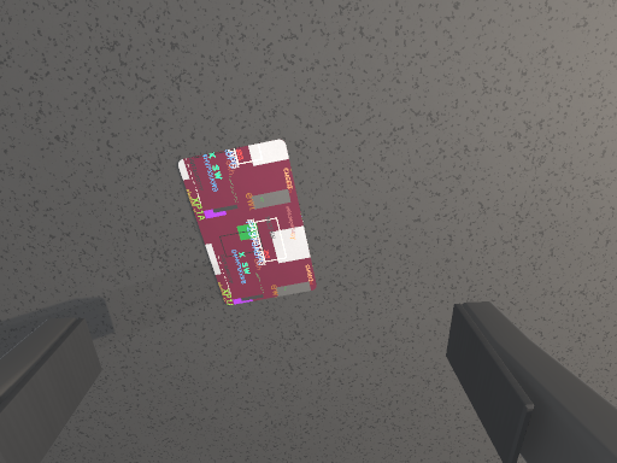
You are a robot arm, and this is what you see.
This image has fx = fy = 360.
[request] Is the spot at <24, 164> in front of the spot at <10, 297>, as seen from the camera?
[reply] yep
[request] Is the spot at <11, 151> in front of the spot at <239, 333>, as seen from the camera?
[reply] yep
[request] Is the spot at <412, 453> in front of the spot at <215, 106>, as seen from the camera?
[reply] nope
